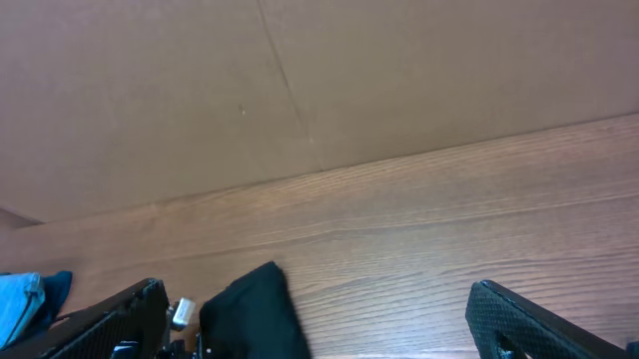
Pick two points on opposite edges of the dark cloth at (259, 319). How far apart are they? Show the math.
Actual size ≈ 17.3 cm
Endpoints: (202, 339), (294, 308)
Apparent size = √((294 − 202)² + (339 − 308)²) = 97 px
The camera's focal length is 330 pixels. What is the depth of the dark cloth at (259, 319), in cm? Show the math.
Distance = focal length × actual size ÷ apparent size = 330 × 17.3 ÷ 97 = 58.9 cm
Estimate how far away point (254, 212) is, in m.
0.73
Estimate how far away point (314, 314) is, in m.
0.56
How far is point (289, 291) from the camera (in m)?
0.60
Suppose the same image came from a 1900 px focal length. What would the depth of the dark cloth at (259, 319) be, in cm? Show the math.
Distance = focal length × actual size ÷ apparent size = 1900 × 17.3 ÷ 97 = 338.9 cm
